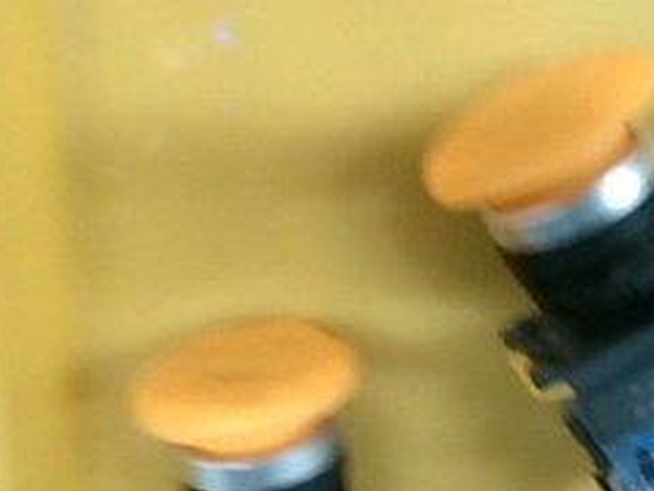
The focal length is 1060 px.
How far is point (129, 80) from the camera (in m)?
0.179
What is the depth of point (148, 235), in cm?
18.8
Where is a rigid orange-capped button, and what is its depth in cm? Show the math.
Location: (543, 137)
Edge pixels: (424, 166), (650, 107)
Size in the image = sqrt((650 - 424)^2 + (166 - 107)^2) = 234 px
True size ≈ 3.6 cm
Distance from the camera = focal length * true size / size in the image = 1060 * 3.6 / 234 = 16.3 cm
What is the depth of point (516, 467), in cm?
20.7
